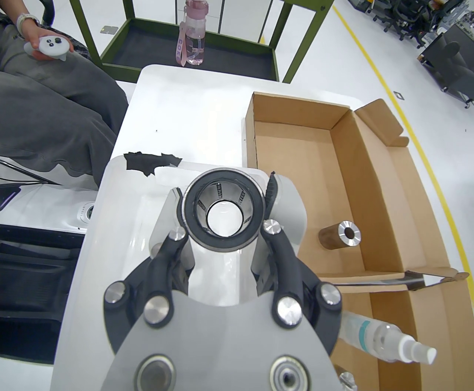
From where this photo was taken, how far away is the green rack seen at column 130, row 50?
Approximately 68.4 cm.
Measured side to side, is the metal cylinder seen at column 341, row 235 larger than 2 cm? Reply YES or NO.
YES.
What distance is the small bottle seen at column 382, row 340 from the camera at?
Approximately 16.9 cm.
